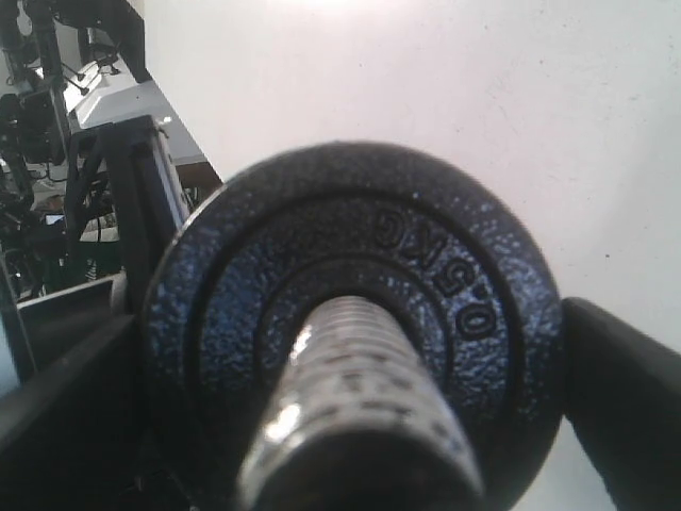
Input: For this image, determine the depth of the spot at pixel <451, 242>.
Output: 0.096 meters
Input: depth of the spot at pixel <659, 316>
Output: 0.202 meters
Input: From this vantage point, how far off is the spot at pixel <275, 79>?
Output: 0.481 meters
